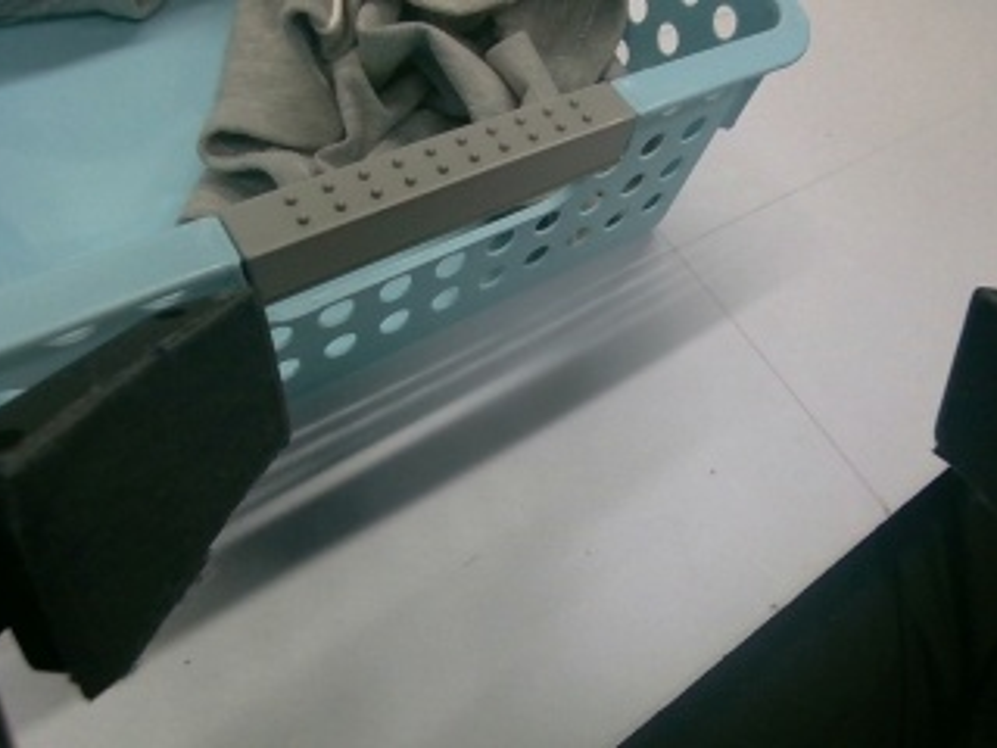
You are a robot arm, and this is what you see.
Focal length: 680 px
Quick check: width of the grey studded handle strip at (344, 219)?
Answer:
It's about 1.6 cm across.
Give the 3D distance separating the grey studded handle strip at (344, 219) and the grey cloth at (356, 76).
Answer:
They're about 10.4 cm apart.
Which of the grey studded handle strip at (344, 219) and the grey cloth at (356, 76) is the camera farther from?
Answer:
The grey cloth is the more distant one.
